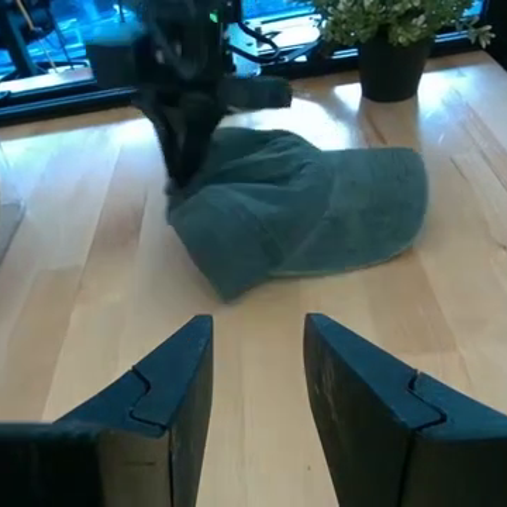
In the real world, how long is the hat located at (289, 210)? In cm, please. 21 centimetres.
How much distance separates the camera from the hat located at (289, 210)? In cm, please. 35 centimetres.
